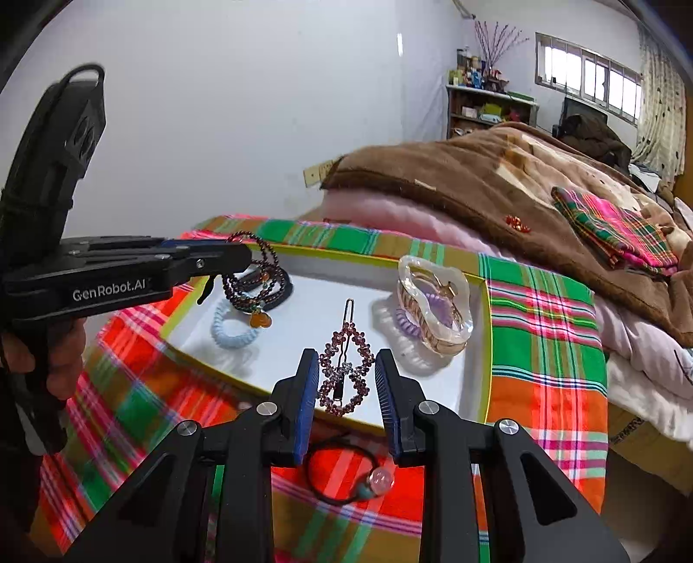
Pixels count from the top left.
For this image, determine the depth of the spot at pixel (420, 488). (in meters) Depth: 0.137 meters.
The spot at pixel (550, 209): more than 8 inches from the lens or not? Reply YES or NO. YES.
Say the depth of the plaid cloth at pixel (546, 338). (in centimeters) Roughly 20.3 centimeters from the viewpoint.
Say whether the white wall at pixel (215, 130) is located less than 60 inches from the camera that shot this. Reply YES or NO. YES.
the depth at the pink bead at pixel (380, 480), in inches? About 5.4 inches from the camera.
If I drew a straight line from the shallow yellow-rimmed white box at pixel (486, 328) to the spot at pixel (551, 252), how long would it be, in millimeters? Close to 266 millimeters.
